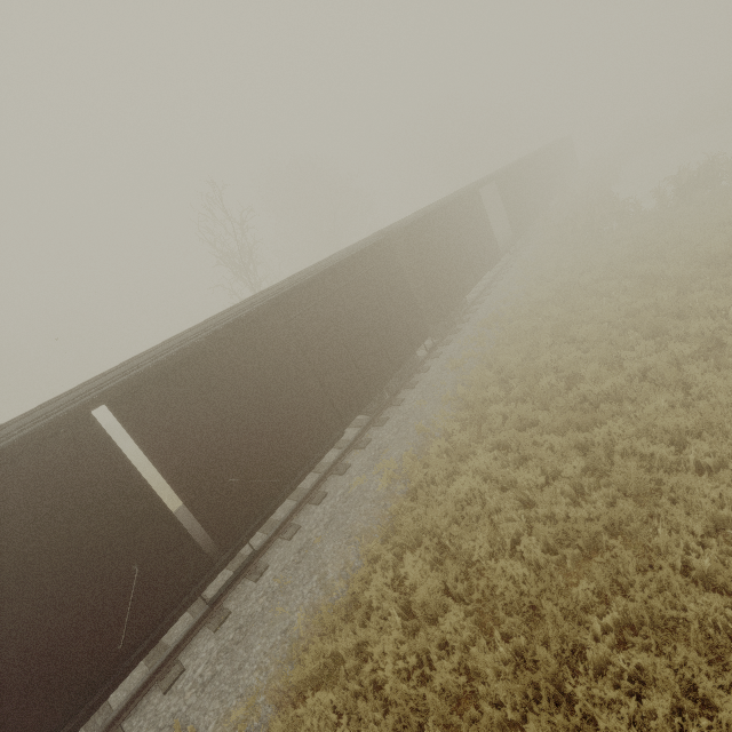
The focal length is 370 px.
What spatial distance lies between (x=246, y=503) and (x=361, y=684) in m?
3.48

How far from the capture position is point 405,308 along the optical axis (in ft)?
39.3

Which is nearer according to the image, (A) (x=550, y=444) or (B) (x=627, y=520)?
(B) (x=627, y=520)

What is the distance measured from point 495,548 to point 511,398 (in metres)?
4.99

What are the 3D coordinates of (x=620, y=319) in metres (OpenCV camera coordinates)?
(7.66, -1.39, 11.02)

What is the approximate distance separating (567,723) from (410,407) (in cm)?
799

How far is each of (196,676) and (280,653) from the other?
5.08ft

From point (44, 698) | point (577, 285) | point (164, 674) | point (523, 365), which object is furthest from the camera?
point (577, 285)

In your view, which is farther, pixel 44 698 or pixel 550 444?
pixel 550 444

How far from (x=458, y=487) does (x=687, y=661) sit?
3.99 metres

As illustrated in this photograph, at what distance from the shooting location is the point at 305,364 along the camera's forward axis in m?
8.68

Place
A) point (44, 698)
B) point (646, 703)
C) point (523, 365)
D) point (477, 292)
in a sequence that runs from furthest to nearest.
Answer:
point (477, 292) → point (523, 365) → point (44, 698) → point (646, 703)

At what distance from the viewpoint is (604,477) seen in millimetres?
6789

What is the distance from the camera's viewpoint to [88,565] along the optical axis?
527 centimetres

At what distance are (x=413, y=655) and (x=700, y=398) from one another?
23.5 feet

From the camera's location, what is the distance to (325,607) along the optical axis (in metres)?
6.36

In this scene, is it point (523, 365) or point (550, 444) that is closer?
point (550, 444)

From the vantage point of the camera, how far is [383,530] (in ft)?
25.6

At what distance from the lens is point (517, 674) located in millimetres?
4277

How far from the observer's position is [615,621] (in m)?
4.69

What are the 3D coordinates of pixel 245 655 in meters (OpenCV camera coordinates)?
(-2.07, 4.98, 6.29)
